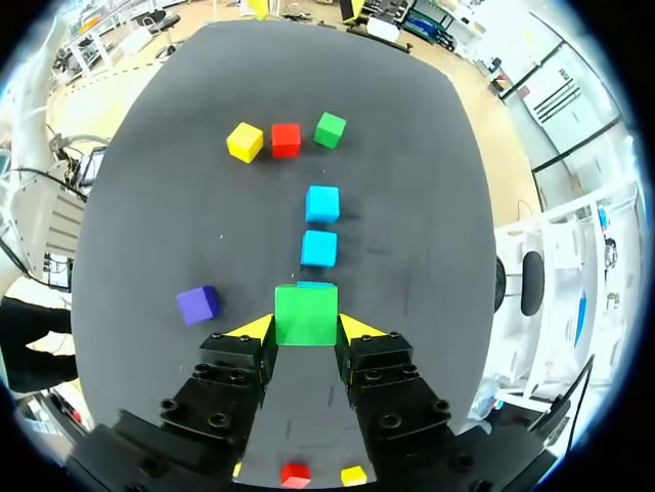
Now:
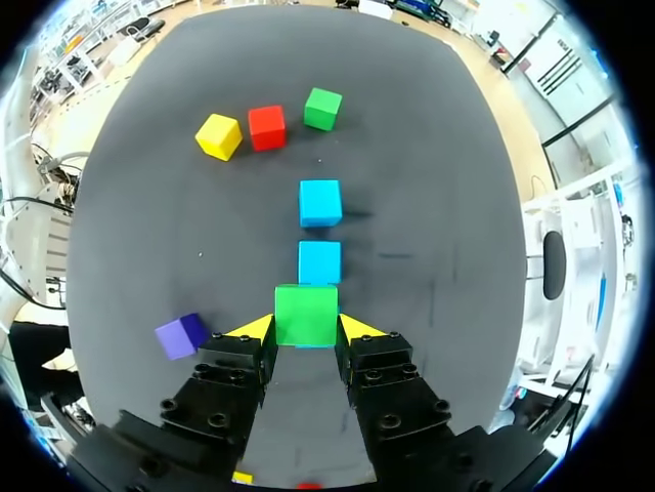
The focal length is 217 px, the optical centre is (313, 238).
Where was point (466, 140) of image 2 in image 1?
[449, 162]
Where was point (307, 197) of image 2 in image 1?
[313, 199]
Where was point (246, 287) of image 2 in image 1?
[257, 267]
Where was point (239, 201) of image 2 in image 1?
[257, 197]
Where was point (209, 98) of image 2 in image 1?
[233, 106]
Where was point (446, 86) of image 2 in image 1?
[439, 113]
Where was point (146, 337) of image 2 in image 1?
[158, 309]
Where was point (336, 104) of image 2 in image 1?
[341, 127]
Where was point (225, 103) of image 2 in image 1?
[245, 111]
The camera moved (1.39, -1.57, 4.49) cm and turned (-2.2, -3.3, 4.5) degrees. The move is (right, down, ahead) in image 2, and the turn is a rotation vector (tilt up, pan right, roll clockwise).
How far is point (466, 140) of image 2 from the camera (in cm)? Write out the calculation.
Match in image 1: (449, 162)
Lens distortion: too large to triangulate
Depth by eye ≈ 22.6 cm
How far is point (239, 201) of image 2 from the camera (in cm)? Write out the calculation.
Match in image 1: (257, 197)
Lens distortion: small
Corrected for the turn = (257, 197) rotated by (2.2, 3.3, -4.5) degrees = (266, 193)
Parallax in x = 266 - 239 = 27 px
Pixels from centre = 266 - 313 = -47 px
Depth = (focal length * move right - pixels from centre * move ahead) / parallax = (217 * 1.39 - (-47) * 4.49) / 27 = (301.63 - (-211.03)) / 27 = 512.66 / 27 = 19.0 cm
